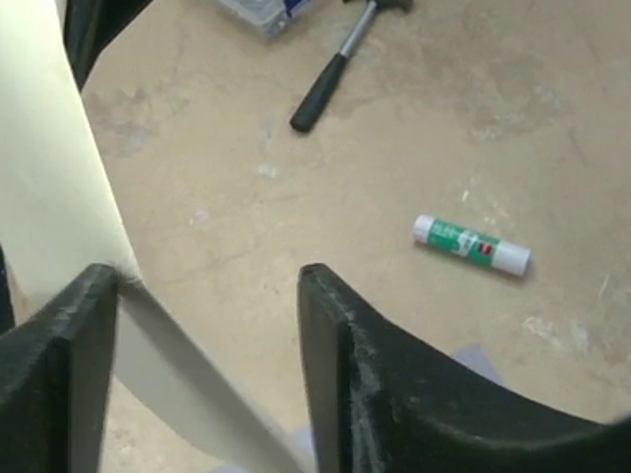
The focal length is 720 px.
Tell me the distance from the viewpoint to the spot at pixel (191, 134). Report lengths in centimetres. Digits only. 64.3
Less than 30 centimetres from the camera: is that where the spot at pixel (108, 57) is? nope
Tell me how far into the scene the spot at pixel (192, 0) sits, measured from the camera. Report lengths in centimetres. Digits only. 72.1
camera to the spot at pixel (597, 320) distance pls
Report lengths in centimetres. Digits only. 50.9
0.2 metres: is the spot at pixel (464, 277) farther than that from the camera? yep
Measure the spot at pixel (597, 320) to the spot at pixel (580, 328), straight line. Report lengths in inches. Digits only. 0.5
